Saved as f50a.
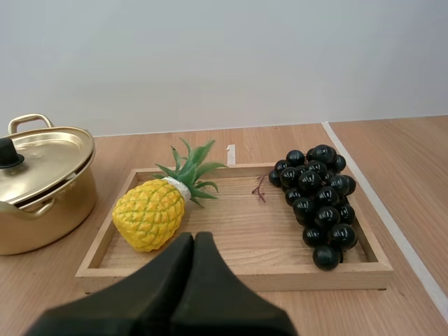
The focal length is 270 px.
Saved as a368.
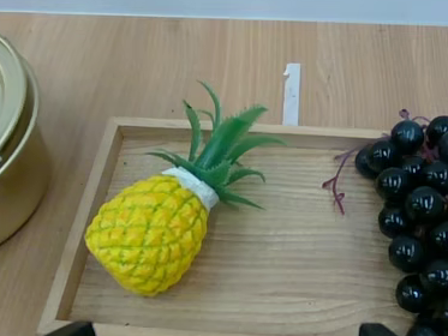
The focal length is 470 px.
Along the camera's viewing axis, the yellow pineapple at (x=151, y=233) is 0.247 m out.
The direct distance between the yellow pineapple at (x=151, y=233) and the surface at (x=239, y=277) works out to 0.068 m.
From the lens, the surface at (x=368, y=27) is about 0.424 m away.
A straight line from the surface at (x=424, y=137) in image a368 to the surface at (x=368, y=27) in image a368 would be 0.173 m long.
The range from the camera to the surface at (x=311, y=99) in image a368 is 0.378 m.
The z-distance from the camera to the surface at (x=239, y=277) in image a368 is 0.284 m.
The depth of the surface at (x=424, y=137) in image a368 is 0.289 m.
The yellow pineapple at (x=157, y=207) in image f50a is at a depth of 0.241 m.
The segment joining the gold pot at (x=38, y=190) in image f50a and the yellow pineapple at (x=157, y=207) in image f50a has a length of 0.113 m.
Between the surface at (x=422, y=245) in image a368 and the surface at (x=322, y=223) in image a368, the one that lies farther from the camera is the surface at (x=322, y=223) in image a368.
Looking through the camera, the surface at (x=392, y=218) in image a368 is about 0.257 m away.
